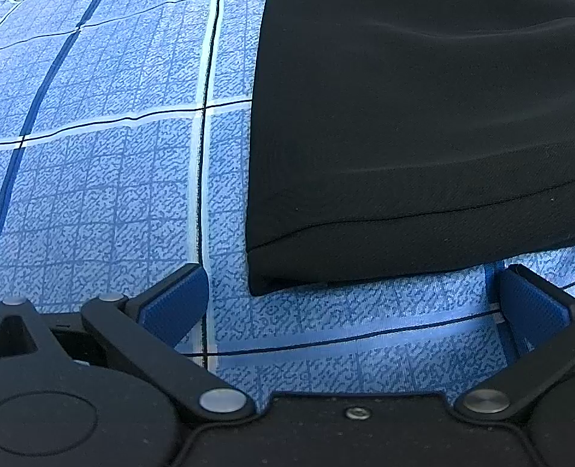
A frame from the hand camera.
Of the point at column 533, row 118 and the point at column 509, row 351, the one farther from the camera is the point at column 533, row 118.
Of the point at column 317, row 213 and the point at column 90, row 163, nearest the camera position is the point at column 317, row 213.
The distance between the camera and the point at column 384, row 290 comes out to 14.6 centimeters.
The camera is separated from the point at column 215, row 168 by 18.7 centimeters.
In the real scene, the point at column 509, row 351 and the point at column 530, row 299 are separated by 3.0 centimeters, point to point.
Taking depth into account, the point at column 384, row 290 and the point at column 317, row 213 are 3.6 centimeters apart.
Straight-line distance, the point at column 90, row 163 to the point at column 533, row 118: 20.0 centimeters.
